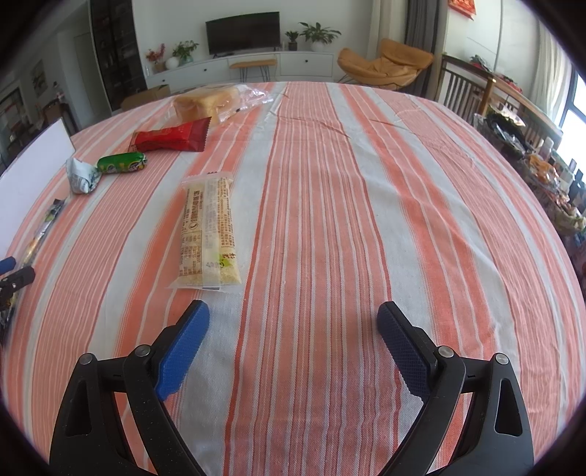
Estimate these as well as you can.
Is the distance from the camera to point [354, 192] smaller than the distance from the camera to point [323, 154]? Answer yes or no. yes
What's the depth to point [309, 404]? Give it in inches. 3.4
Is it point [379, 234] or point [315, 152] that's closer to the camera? point [379, 234]
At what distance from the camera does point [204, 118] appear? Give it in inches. 8.7
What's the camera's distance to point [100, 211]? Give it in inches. 6.8
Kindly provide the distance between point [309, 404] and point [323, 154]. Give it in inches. 8.1
